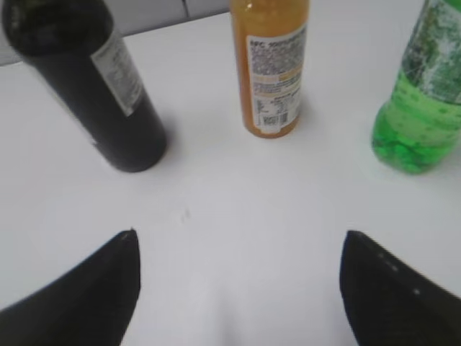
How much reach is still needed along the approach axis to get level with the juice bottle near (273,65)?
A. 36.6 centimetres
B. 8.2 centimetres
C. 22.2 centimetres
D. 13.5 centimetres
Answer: D
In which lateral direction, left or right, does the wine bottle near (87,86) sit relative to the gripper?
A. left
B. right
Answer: A
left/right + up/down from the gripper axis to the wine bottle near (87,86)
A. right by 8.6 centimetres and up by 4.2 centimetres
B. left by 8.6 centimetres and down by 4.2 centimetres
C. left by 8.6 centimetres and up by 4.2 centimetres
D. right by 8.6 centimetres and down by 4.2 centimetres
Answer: C
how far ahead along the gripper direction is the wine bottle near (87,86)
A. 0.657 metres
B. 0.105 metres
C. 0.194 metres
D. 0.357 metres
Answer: B
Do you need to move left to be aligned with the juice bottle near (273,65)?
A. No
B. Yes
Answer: A
